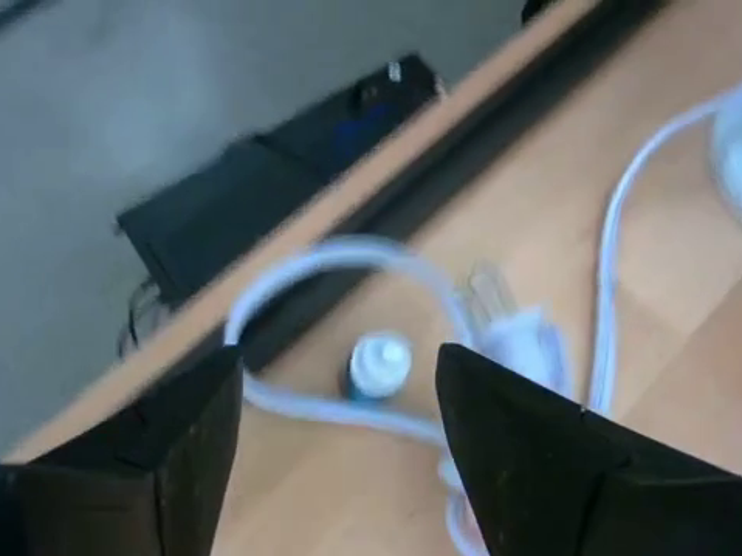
Would the small white-topped bottle near column 377, row 367 go between two walls 3.5 cm apart? True or false?
Answer: True
